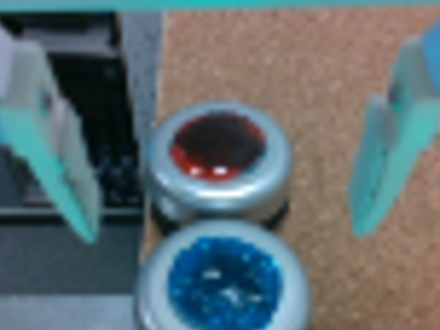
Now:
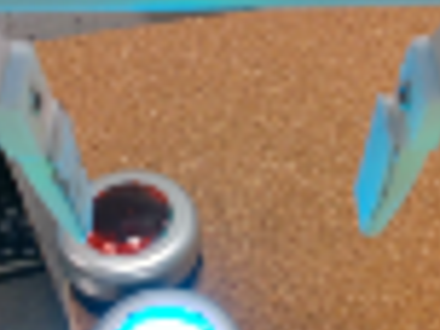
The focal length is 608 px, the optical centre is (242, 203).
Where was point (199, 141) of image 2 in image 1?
[311, 94]
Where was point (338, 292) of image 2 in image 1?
[426, 274]
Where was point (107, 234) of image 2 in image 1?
[196, 159]
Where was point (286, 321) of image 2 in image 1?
[362, 291]
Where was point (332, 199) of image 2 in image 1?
out of view
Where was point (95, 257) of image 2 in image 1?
[180, 179]
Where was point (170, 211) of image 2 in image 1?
[264, 148]
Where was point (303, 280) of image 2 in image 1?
[390, 254]
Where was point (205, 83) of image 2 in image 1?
[331, 38]
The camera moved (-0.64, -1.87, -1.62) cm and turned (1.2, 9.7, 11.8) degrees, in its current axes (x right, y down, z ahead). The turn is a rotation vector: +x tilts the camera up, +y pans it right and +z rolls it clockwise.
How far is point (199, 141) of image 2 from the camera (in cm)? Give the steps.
Match in image 1: (311, 94)
Lens distortion: small
With the camera's turn undone = (311, 94) rotated by (-1.2, -9.7, -11.8) degrees = (186, 106)
Parallax in y = 106 - 141 = -35 px
Pixels from centre = 106 - 203 = -97 px
Depth = (focal length * move down - pixels from centre * move ahead) / parallax = (608 * (-1.87) - (-97) * (-1.62)) / (-35) = (-1136.96 - 157.14) / (-35) = -1294.1 / (-35) = 37.0 cm
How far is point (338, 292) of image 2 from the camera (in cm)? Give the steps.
Match in image 1: (426, 274)
Lens distortion: small
With the camera's turn undone = (426, 274) rotated by (-1.2, -9.7, -11.8) degrees = (330, 257)
Parallax in y = 257 - 292 = -35 px
Pixels from centre = 257 - 203 = 54 px
Depth = (focal length * move down - pixels from centre * move ahead) / parallax = (608 * (-1.87) - 54 * (-1.62)) / (-35) = (-1136.96 - (-87.48)) / (-35) = -1049.48 / (-35) = 30.0 cm
